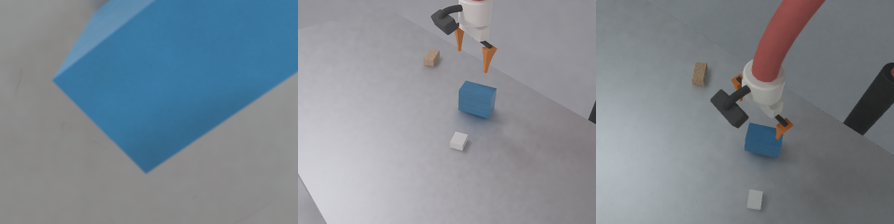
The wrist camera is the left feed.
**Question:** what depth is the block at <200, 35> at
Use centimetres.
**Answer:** 18.4 centimetres.

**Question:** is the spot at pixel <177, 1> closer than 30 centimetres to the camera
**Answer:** Yep.

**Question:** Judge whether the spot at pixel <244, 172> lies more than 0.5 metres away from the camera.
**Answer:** Nope.

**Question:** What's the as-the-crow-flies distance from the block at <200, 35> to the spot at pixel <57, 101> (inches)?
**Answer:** 4.3 inches.

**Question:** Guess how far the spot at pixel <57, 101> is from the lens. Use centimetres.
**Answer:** 27.6 centimetres.

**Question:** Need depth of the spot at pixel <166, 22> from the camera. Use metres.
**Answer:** 0.183 metres.

